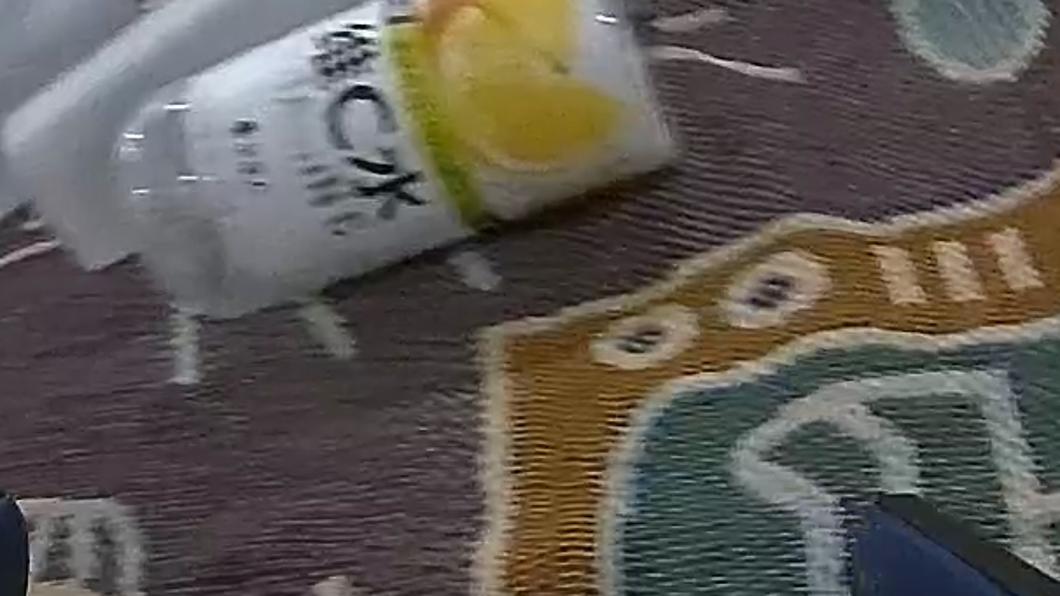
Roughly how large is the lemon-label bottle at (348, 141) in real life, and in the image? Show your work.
Actual size ≈ 12.6 cm
Edge pixels: (134, 220), (636, 37)
Apparent size = √((636 - 134)² + (220 - 37)²) = 534 px
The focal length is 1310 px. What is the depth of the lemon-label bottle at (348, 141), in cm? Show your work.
Depth = focal length · actual size / apparent size = 1310 · 12.6 / 534 = 30.9 cm
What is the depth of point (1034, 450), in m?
0.204
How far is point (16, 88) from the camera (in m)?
0.419
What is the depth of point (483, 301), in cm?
30.4
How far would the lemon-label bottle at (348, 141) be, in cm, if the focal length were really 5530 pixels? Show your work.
Depth = focal length · actual size / apparent size = 5530 · 12.6 / 534 = 130.5 cm
